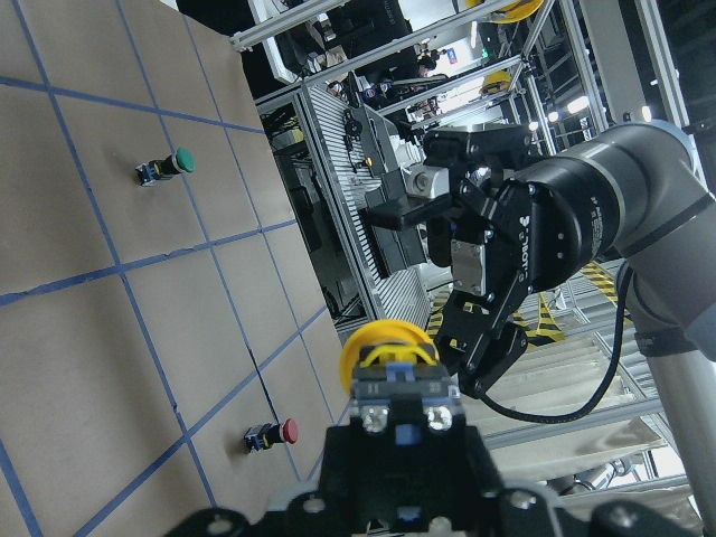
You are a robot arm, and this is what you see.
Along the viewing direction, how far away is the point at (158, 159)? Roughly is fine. Roughly 83 cm from the viewpoint.
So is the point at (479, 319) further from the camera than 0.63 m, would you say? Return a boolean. False
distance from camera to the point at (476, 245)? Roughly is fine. Its depth is about 28 cm.
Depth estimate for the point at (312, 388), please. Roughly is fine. Roughly 114 cm.
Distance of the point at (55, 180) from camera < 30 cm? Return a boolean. False
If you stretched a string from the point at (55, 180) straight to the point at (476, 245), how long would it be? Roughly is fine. Around 55 cm.
